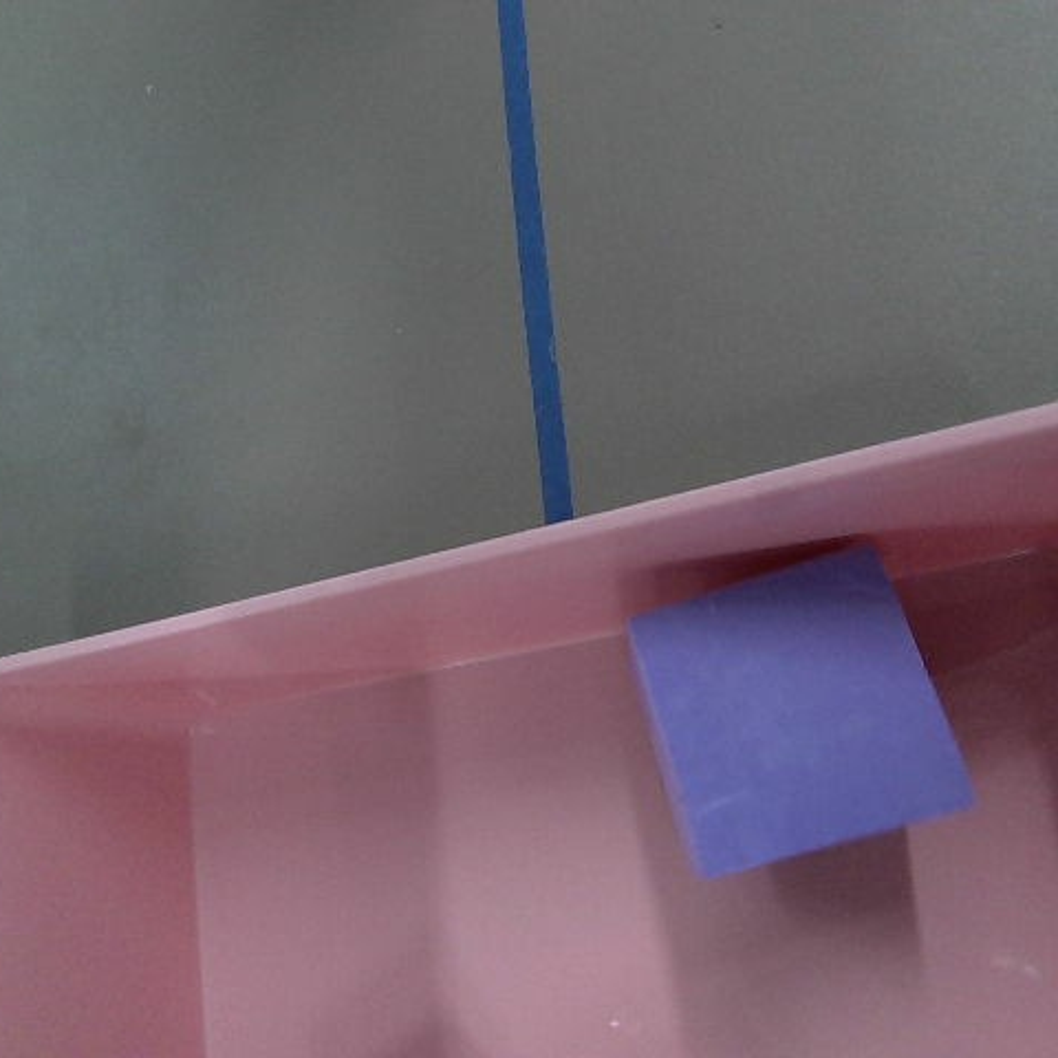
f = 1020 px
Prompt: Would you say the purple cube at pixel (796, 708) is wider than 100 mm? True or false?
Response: false

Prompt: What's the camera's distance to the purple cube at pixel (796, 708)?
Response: 235 mm

